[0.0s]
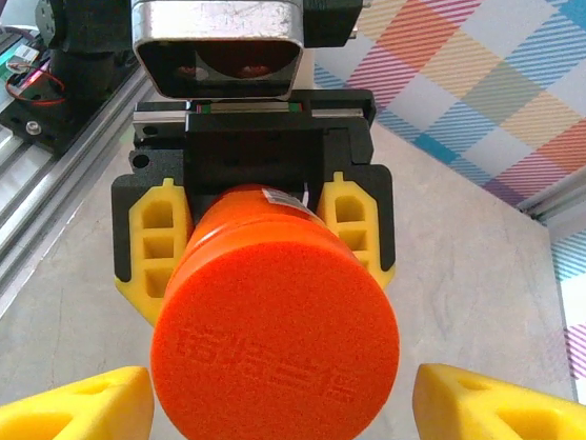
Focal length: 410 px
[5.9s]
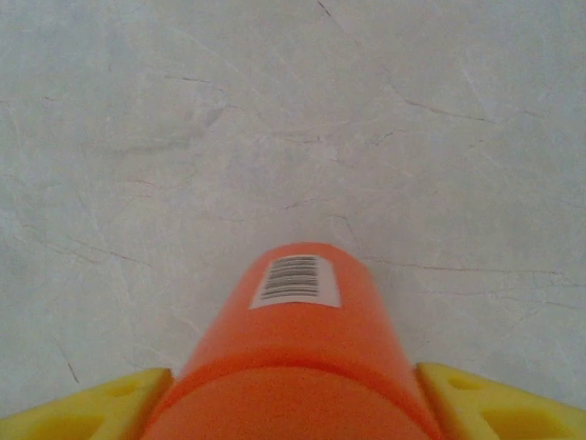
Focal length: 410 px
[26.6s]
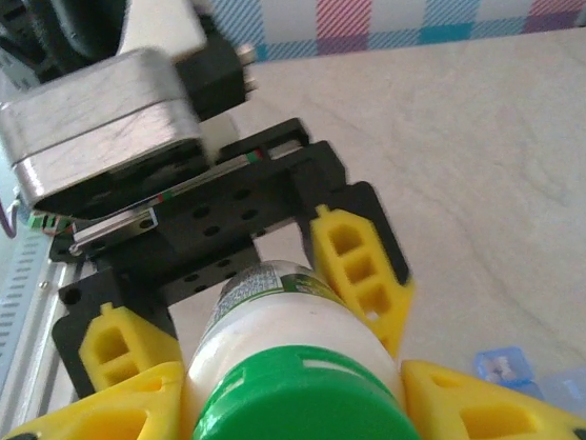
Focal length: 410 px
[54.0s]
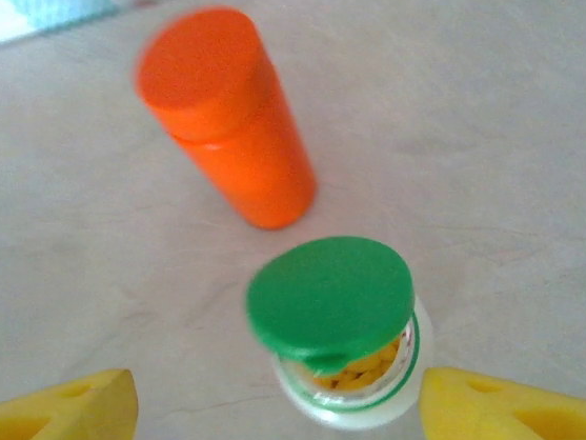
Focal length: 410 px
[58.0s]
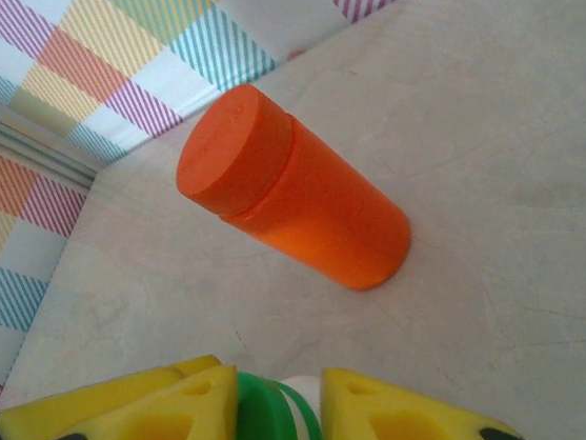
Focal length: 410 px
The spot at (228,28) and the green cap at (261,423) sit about 14.6 in from each other.
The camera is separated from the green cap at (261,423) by 3.3 in.
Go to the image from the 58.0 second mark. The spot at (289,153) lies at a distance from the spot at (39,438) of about 4.5 in.
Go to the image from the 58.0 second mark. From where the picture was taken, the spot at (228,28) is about 15.0 in away.
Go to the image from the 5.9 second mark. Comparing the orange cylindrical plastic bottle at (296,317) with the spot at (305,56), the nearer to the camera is the orange cylindrical plastic bottle at (296,317).
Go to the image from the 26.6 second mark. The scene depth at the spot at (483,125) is 21.3 in.
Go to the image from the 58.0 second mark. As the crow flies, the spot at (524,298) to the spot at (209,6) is 13.3 in.
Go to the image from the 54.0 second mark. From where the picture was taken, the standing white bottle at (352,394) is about 3.8 in away.
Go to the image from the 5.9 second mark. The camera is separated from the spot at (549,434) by 2.5 in.
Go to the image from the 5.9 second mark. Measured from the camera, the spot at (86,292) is 7.5 in away.
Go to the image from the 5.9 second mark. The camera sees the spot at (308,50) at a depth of 7.6 in.
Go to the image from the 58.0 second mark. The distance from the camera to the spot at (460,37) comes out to 9.8 in.
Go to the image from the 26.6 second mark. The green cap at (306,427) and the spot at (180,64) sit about 3.1 in from each other.
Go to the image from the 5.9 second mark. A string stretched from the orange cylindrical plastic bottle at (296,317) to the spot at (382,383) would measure 0.8 in.
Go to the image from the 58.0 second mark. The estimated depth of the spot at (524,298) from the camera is 6.4 in.
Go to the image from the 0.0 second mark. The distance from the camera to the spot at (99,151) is 17.3 in.
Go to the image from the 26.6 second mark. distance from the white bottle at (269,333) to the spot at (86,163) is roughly 2.0 in
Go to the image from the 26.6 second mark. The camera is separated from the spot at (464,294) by 16.0 in.
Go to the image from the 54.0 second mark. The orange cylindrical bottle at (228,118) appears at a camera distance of 5.9 in.
